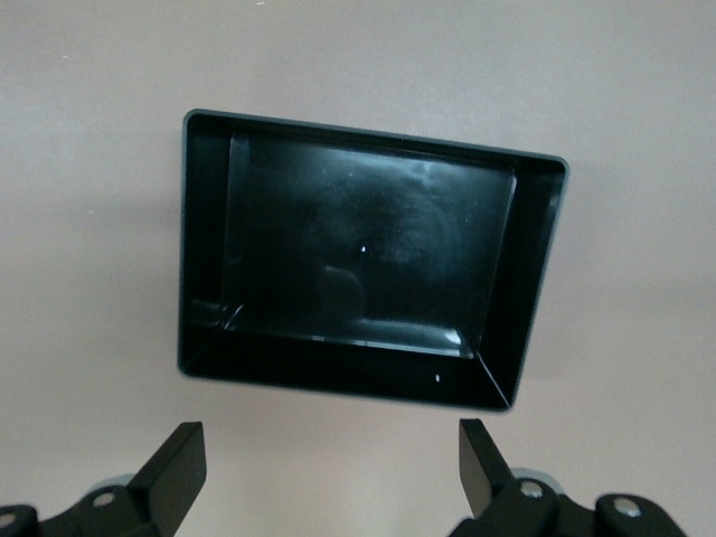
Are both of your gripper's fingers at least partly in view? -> Yes, both are.
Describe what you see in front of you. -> A black rectangular tray with raised sides sits slightly tilted on a plain, pale surface, and it looks empty apart from a few tiny light specks and reflections. Two dark gripper fingers reach in from the bottom left and bottom right.
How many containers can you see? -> Just one.
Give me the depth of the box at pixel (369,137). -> 36.9 cm
